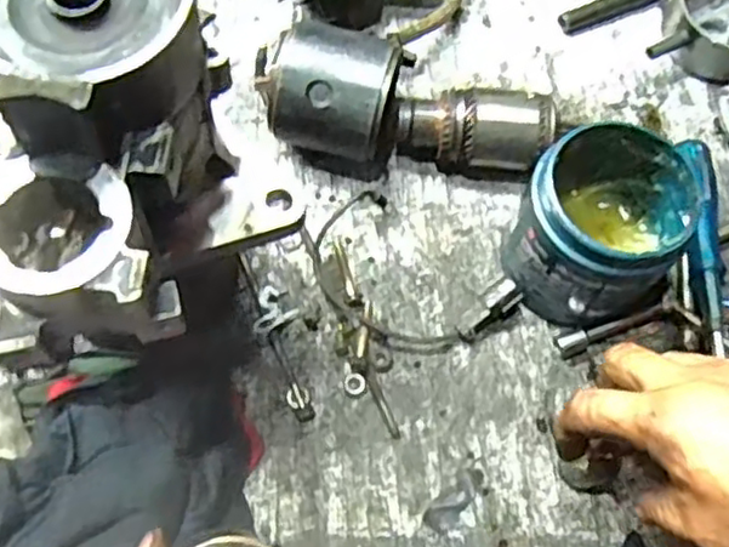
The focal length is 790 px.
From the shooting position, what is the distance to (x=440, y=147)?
0.523m

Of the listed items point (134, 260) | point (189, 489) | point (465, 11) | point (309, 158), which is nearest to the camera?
point (134, 260)

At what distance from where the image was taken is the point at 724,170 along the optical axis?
568 millimetres

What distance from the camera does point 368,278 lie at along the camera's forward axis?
0.515 meters

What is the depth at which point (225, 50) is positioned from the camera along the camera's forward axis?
578mm

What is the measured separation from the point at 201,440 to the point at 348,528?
9.6 cm

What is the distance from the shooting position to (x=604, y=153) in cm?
49.0

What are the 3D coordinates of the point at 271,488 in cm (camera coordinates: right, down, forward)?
(-5.4, 12.3, 46.0)

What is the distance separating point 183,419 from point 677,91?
16.54 inches

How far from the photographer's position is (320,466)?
468 millimetres

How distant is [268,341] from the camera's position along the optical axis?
1.612 ft

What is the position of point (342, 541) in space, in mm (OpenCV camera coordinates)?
(-13, 150, 453)

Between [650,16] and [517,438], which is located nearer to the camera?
[517,438]

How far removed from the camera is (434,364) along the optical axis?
496mm

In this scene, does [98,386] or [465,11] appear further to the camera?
[465,11]

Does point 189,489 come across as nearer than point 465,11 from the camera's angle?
Yes

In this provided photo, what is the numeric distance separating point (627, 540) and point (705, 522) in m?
0.111

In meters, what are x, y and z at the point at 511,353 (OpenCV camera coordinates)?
(0.091, 0.050, 0.502)

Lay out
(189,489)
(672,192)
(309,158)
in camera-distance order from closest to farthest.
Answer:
(189,489) < (672,192) < (309,158)

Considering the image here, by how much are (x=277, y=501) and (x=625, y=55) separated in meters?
0.410

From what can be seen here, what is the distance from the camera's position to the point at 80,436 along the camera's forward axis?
0.437m

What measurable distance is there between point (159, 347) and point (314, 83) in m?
0.186

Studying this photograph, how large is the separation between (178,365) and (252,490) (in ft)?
0.280
